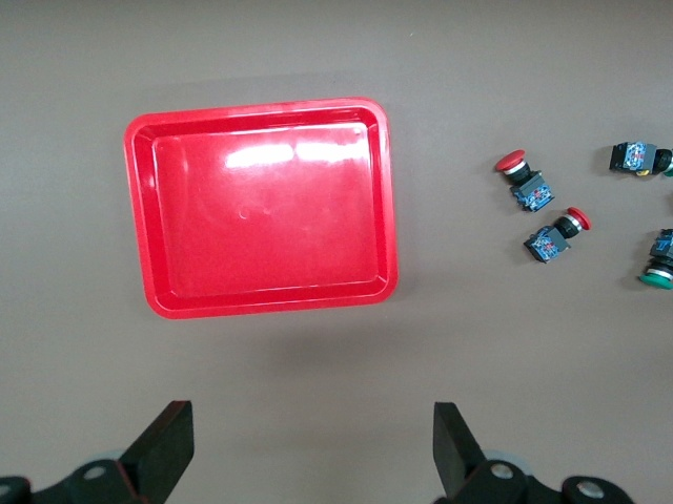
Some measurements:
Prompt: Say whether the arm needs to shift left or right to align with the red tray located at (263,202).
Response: Left

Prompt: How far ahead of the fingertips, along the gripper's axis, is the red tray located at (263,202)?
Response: 15.4 inches

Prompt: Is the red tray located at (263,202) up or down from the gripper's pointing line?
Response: Up

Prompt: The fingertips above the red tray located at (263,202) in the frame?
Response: No

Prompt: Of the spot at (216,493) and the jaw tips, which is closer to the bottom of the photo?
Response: The spot at (216,493)

